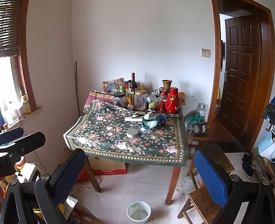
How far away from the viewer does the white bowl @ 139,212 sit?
Roughly 0.865 m
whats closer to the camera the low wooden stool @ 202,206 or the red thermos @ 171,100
The low wooden stool
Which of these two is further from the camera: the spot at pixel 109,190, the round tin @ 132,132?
The spot at pixel 109,190
